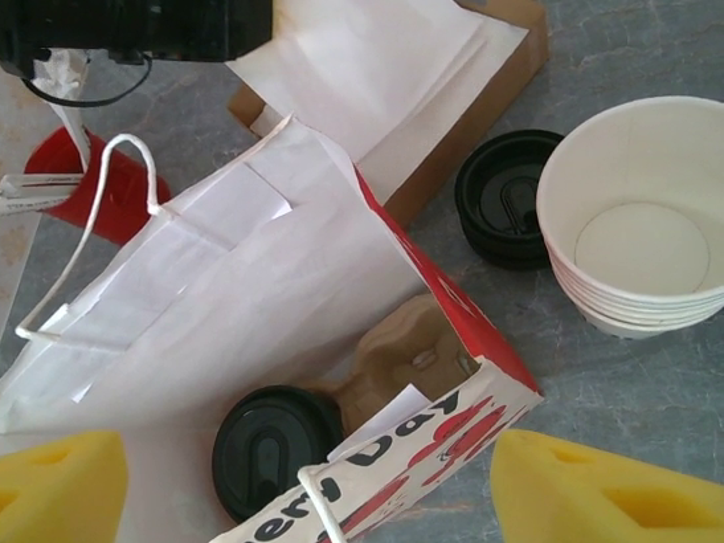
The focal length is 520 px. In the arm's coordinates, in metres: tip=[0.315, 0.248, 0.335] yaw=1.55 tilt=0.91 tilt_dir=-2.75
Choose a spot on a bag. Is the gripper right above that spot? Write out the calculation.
Bag: at (252, 282)
Where the gripper would land: (438, 452)
Offset right in the picture ~ -0.100 m
Offset up in the picture ~ 0.084 m
Picture right, in the arm's axes = (cos(yaw), sin(yaw)) = (cos(1.55), sin(1.55)) = (0.021, 1.000)
Picture up, in the arm's axes = (-sin(yaw), cos(yaw)) = (-1.000, 0.021)
Move = offset right * picture right + offset up * picture up = -0.100 * (0.021, 1.000) + 0.084 * (-1.000, 0.021) = (-0.086, -0.098) m
Target = tip + move = (0.315, 0.248) + (-0.086, -0.098) = (0.229, 0.150) m
Length of the move = sqrt((-0.086)**2 + (-0.098)**2) = 0.130 m
Lined up (within 0.02 m)? 0.130 >= 0.02, so no
